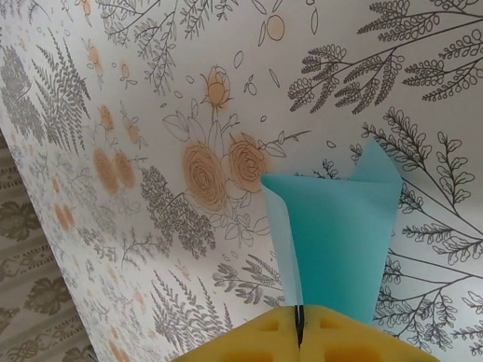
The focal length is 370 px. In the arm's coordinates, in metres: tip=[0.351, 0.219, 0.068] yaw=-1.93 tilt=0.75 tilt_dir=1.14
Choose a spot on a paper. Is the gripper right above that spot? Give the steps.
Paper: pixel (343, 243)
Going straight down, the gripper lands at: (401, 239)
Offset right in the picture ~ -0.025 m
Offset up in the picture ~ -0.011 m
Picture right, in the arm's axes = (cos(yaw), sin(yaw)) = (cos(-1.93), sin(-1.93)) = (-0.352, -0.936)
Picture up, in the arm's axes = (-sin(yaw), cos(yaw)) = (0.936, -0.352)
Move = offset right * picture right + offset up * picture up = -0.025 * (-0.352, -0.936) + (-0.011) * (0.936, -0.352) = (-0.001, 0.027) m
New position = tip + move = (0.351, 0.219) + (-0.001, 0.027) = (0.350, 0.246) m
Length of the move = sqrt((-0.001)**2 + 0.027**2) = 0.027 m
Lined up (within 0.02 m)? 0.027 >= 0.02, so no
